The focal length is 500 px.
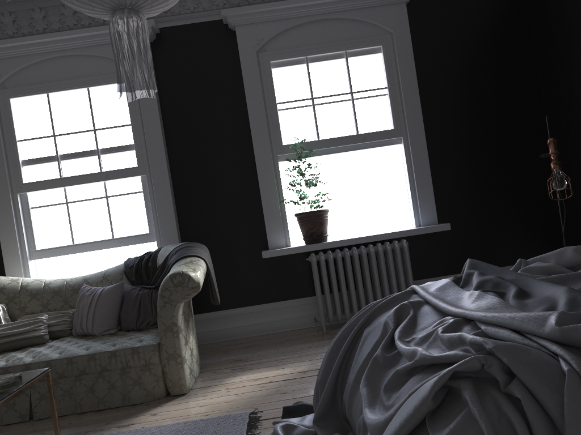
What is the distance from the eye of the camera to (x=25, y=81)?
5.31 meters

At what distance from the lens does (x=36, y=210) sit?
5.39m

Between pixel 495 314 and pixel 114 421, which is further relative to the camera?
pixel 114 421

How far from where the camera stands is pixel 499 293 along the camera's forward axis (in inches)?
91.8

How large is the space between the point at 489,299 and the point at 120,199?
4258 millimetres

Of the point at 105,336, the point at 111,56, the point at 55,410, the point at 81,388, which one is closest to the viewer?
the point at 55,410

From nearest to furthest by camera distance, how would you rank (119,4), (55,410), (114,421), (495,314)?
(495,314) → (119,4) → (55,410) → (114,421)

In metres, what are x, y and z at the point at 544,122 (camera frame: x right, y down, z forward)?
(2.82, -1.16, 5.57)

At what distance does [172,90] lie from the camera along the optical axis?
545 cm

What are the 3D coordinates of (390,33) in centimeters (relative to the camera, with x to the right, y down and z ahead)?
(108, -209, 542)

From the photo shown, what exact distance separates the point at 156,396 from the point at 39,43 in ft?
12.5

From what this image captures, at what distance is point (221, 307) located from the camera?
5493mm

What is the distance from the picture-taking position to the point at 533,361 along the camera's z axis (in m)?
1.49

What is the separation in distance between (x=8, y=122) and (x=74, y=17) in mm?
1321

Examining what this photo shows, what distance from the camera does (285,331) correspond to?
547cm

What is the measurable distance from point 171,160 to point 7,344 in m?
2.37

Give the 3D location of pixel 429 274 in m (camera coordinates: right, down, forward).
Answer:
(1.54, 0.53, 5.56)

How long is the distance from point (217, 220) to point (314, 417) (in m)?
3.15

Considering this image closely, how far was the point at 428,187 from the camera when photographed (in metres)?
5.41

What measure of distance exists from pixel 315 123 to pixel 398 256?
1.67 m

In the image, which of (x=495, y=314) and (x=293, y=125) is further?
(x=293, y=125)

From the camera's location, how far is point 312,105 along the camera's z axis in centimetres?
541

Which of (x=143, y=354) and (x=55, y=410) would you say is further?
(x=143, y=354)
